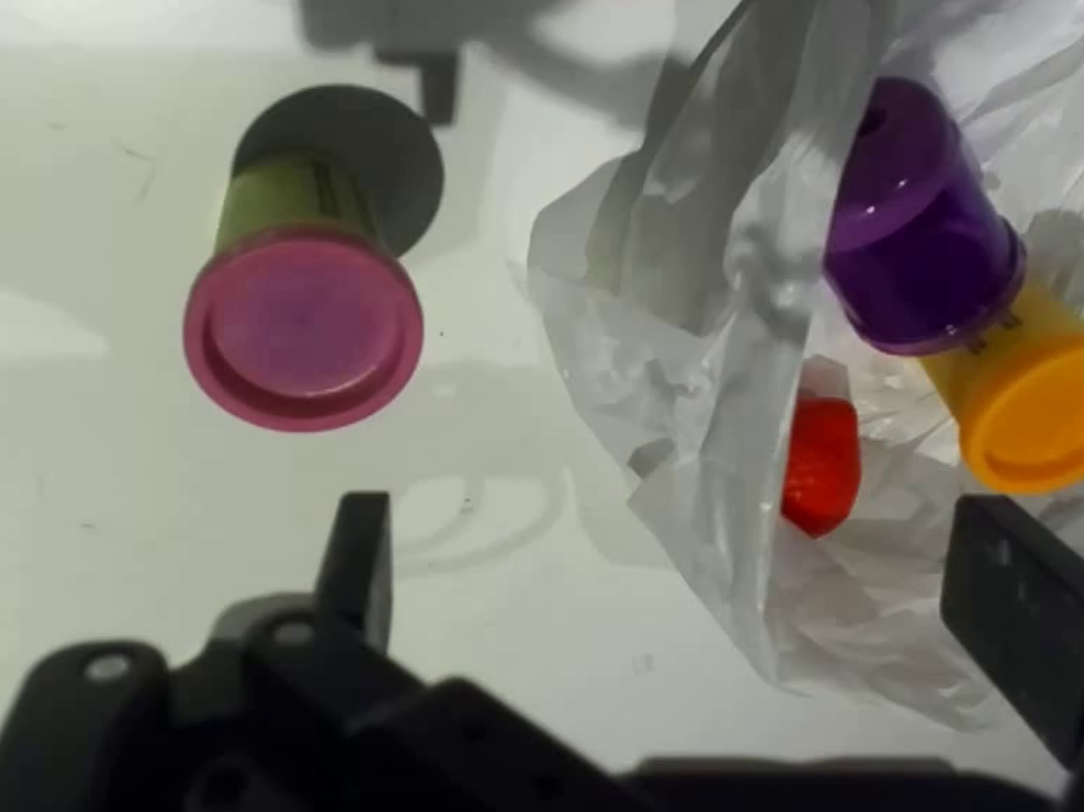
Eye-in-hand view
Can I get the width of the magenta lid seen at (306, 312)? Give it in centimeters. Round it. ~5cm
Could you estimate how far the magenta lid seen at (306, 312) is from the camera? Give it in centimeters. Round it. ~22cm
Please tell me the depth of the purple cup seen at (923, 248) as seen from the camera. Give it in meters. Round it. ~0.25m
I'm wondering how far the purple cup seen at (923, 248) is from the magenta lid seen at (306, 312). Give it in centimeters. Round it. ~15cm
